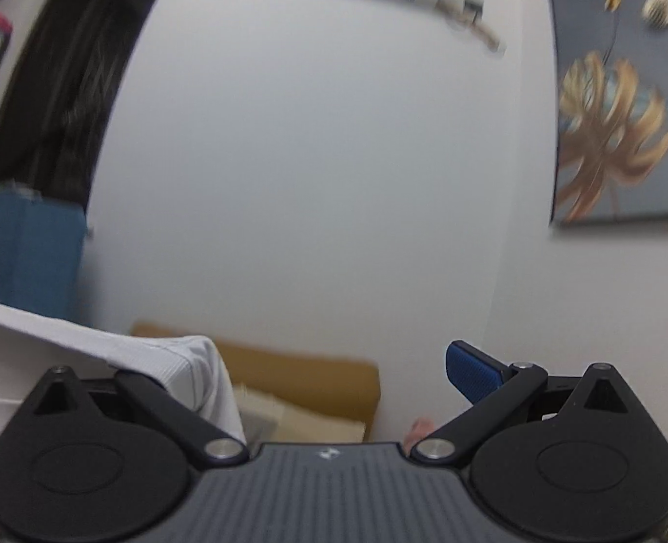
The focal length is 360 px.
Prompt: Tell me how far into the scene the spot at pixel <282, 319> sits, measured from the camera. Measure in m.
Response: Approx. 1.197 m.

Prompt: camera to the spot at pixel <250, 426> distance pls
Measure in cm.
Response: Approx. 78.7 cm.

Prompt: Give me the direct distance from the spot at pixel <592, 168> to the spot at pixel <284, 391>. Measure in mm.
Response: Approx. 1070 mm.

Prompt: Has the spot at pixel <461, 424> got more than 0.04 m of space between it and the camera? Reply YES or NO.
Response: YES.

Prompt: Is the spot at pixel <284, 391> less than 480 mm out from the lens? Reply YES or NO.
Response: NO.

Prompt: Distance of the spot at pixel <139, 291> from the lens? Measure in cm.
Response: Approx. 116.8 cm.

